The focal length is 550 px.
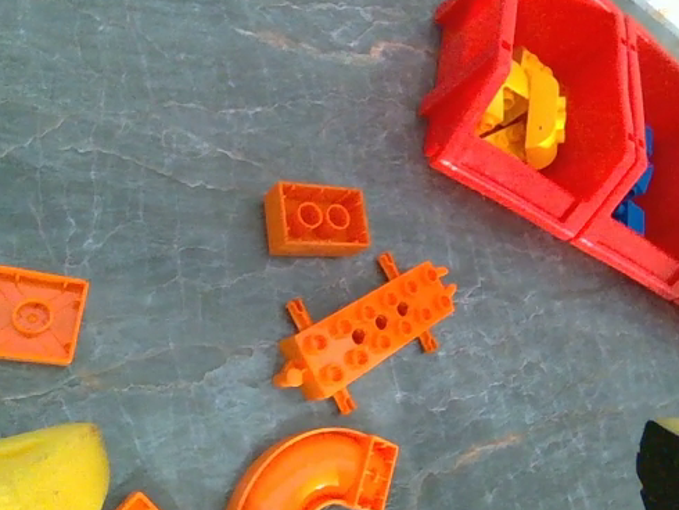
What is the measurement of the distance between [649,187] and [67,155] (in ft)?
1.44

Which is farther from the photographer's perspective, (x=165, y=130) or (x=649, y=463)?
(x=165, y=130)

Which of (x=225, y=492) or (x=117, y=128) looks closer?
(x=225, y=492)

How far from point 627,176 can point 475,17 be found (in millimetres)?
143

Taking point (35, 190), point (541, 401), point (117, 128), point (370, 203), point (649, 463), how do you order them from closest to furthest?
1. point (649, 463)
2. point (35, 190)
3. point (117, 128)
4. point (370, 203)
5. point (541, 401)

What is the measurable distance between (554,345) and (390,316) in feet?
0.49

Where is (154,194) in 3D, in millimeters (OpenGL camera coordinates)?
(-84, 28, -252)

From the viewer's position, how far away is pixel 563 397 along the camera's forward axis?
35.1 cm

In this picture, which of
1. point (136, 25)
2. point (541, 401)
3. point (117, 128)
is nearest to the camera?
point (117, 128)

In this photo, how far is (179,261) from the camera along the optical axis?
249 millimetres

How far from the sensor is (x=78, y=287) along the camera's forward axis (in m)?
0.21

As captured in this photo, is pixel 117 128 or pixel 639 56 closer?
pixel 117 128

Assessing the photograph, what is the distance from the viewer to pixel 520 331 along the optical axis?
1.143 ft

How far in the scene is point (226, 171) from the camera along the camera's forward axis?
0.901 feet

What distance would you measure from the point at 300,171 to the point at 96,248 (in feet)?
0.37

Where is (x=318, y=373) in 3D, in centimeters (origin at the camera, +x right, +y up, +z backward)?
(-0.9, -5.3, -24.6)

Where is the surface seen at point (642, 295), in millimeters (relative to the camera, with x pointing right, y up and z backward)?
(248, -34, -434)

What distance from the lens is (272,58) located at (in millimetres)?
311

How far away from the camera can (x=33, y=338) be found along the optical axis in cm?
20.5

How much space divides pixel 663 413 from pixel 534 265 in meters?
0.16

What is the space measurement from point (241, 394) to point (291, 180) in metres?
0.11

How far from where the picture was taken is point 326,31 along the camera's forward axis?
1.115ft

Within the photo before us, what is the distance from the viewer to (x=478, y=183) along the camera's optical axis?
0.33 metres
